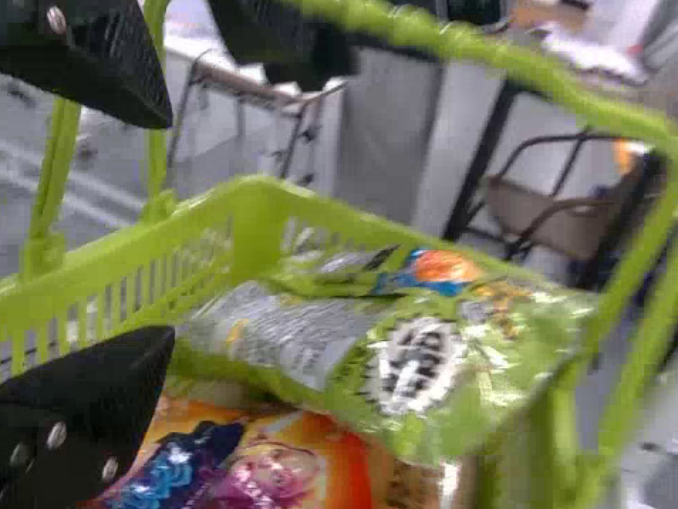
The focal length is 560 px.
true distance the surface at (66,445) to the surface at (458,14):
13 inches
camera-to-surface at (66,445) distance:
5 inches
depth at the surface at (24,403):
5 inches
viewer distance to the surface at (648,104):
40 inches
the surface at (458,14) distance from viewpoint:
14 inches
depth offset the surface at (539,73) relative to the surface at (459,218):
-43 inches
